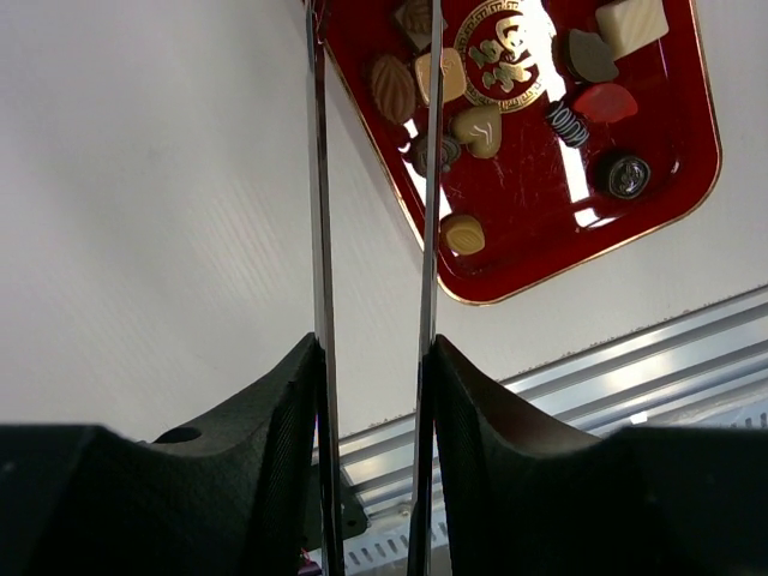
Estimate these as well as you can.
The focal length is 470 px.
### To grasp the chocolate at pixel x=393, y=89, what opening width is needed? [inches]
0.8 inches

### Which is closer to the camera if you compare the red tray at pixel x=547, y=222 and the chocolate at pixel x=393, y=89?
the chocolate

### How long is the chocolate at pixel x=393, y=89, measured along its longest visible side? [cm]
3.1 centimetres

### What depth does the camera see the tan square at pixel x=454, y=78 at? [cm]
23.5 centimetres

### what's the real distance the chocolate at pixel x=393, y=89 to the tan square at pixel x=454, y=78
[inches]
1.2 inches

